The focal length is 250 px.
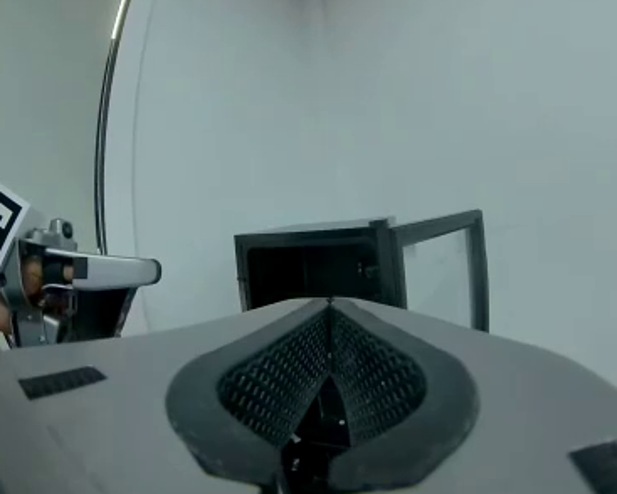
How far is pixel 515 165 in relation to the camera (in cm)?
71.7

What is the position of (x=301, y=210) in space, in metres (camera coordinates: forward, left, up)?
(1.311, 0.036, 0.185)

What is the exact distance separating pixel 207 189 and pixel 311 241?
60.6cm

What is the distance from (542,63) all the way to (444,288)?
87.1 cm

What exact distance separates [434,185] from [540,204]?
0.421 metres

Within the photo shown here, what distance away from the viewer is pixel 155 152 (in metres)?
0.831

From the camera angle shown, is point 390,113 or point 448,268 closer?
point 448,268

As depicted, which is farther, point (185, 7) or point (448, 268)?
point (185, 7)

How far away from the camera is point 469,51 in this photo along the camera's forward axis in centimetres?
68.4

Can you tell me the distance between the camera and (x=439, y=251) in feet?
1.923

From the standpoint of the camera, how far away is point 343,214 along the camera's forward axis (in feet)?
4.327

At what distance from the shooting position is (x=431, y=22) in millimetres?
741

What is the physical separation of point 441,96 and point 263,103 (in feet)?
2.761

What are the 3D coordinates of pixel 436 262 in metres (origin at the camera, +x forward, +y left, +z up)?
(0.579, -0.305, -0.049)

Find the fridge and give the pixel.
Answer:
(311,264)

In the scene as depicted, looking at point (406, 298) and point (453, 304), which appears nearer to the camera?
point (406, 298)

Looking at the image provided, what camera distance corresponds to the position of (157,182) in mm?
852

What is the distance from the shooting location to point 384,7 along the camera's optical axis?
85.8 cm
